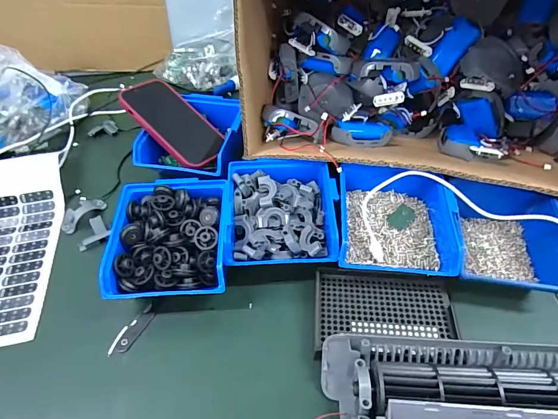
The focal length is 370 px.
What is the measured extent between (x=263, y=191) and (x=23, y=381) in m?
0.30

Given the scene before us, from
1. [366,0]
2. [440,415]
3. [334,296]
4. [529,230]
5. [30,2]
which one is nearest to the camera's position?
[440,415]

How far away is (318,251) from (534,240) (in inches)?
9.83

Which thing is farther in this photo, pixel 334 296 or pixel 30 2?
pixel 30 2

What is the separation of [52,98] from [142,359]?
44.3 cm

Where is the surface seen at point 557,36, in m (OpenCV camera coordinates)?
(0.337, -0.210, 0.445)

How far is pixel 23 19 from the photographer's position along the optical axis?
674 mm

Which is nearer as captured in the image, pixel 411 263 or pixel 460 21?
pixel 411 263

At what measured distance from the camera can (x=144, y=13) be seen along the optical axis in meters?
0.85

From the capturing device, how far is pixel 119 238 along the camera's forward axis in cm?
37.5

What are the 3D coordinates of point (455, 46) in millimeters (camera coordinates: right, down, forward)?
(226, -208, 470)

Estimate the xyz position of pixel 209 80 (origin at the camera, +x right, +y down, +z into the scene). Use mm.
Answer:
(-122, -228, 648)

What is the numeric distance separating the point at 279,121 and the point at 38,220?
336mm

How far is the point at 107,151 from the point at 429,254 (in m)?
0.49

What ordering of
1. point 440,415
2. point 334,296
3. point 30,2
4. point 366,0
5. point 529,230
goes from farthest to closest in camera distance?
point 30,2 → point 366,0 → point 529,230 → point 334,296 → point 440,415

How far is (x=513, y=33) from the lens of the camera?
0.49 meters

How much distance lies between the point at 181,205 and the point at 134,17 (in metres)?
0.66

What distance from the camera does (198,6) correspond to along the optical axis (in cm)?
65.2

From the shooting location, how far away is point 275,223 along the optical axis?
422 mm

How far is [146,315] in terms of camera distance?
38.4 centimetres

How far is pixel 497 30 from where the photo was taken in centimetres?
50.2

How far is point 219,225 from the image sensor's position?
14.97 inches

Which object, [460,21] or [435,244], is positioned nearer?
[435,244]
